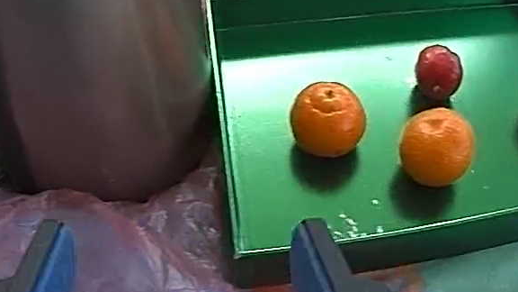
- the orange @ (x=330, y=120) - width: 44 mm.
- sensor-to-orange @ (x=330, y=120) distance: 301 mm.
